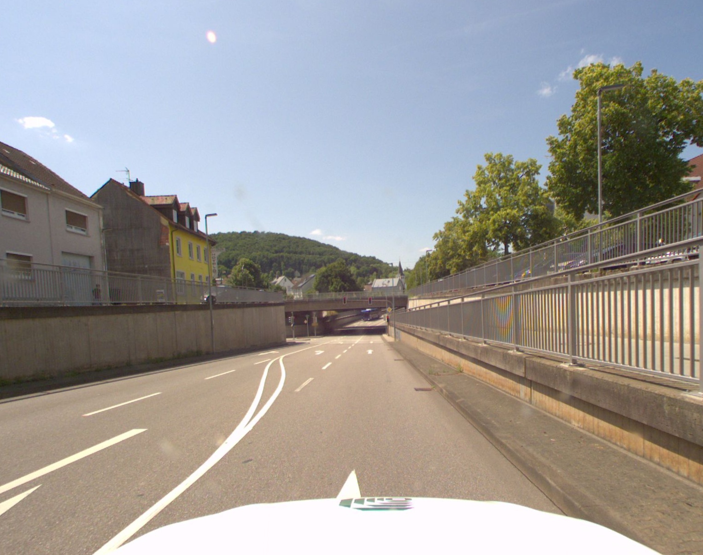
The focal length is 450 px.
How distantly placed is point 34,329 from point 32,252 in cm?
1313

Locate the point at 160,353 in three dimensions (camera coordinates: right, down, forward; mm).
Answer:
(-8875, 3545, 21030)

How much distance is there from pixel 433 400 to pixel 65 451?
248 inches

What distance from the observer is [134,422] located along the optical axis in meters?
7.48

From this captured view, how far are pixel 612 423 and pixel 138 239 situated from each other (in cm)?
4315

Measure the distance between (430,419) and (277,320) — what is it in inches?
1612

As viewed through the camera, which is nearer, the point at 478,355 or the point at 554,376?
the point at 554,376

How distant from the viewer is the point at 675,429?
140 inches

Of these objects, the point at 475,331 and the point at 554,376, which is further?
the point at 475,331

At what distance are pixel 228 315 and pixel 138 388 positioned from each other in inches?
756

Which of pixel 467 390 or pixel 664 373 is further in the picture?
pixel 467 390

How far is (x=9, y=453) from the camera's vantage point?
5.71 meters

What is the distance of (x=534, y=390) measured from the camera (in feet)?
23.5

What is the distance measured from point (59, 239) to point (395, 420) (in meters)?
26.4

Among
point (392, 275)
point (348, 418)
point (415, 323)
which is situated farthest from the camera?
point (392, 275)

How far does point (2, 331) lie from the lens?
12.4 m

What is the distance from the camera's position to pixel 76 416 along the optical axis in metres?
8.18

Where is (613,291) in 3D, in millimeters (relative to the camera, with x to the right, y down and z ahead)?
(2913, 164, 4827)

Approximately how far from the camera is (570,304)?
5.89 m

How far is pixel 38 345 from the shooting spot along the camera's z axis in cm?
1359

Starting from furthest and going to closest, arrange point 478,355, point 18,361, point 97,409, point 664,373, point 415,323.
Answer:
point 415,323 → point 18,361 → point 478,355 → point 97,409 → point 664,373

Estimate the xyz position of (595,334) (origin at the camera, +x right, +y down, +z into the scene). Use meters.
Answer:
(2.99, 0.69, 5.27)

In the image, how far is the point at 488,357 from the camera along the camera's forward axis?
9.62 meters
